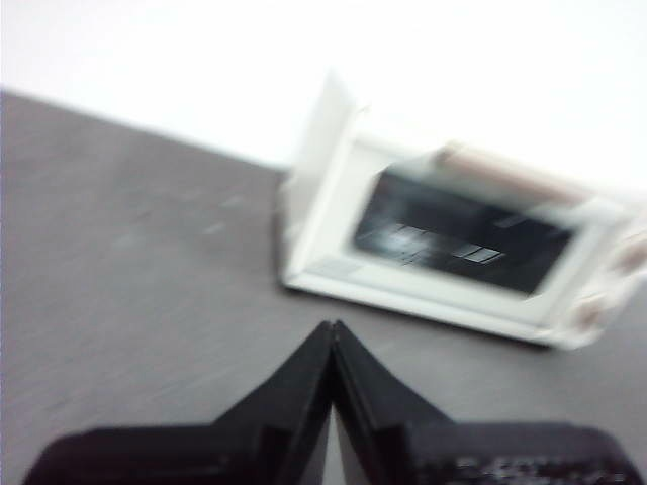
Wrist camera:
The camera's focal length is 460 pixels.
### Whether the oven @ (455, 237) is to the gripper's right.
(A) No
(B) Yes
B

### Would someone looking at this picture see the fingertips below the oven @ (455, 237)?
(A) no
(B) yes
B

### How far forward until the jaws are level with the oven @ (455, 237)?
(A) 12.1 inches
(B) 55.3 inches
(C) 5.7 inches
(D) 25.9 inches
A

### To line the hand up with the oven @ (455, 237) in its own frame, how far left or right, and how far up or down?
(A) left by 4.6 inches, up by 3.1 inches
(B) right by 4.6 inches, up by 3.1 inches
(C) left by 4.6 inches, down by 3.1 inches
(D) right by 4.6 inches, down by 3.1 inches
D

